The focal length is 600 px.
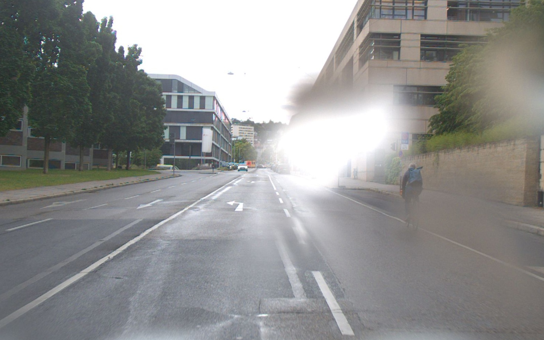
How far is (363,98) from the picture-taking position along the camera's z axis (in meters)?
59.3

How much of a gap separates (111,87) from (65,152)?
8.50 metres

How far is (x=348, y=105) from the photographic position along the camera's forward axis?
7526cm

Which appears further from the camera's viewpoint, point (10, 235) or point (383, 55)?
point (383, 55)

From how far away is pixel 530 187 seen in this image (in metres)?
23.0

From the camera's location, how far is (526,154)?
23070mm

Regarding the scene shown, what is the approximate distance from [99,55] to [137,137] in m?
24.3

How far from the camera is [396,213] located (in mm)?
19804

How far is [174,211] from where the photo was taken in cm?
1786

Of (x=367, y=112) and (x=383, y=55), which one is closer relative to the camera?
(x=367, y=112)

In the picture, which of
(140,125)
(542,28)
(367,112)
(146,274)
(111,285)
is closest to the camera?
(111,285)

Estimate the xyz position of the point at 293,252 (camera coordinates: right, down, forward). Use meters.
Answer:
(0.37, 1.35, 10.22)

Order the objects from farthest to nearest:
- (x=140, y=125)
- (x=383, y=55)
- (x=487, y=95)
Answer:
(x=140, y=125) > (x=383, y=55) > (x=487, y=95)

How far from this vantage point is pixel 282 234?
12.8 m

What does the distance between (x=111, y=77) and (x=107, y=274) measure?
169ft

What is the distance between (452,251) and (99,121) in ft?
156

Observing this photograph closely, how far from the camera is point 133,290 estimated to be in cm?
723

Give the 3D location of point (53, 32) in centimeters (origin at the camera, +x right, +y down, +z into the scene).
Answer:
(-1584, -948, 4300)

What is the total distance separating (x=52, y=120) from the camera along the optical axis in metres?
43.7

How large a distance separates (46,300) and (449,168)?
28.6m

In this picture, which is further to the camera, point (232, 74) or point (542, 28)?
point (232, 74)

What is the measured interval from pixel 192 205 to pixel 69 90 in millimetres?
27228

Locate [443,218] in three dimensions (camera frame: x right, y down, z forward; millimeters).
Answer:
(5268, 1434, 18284)
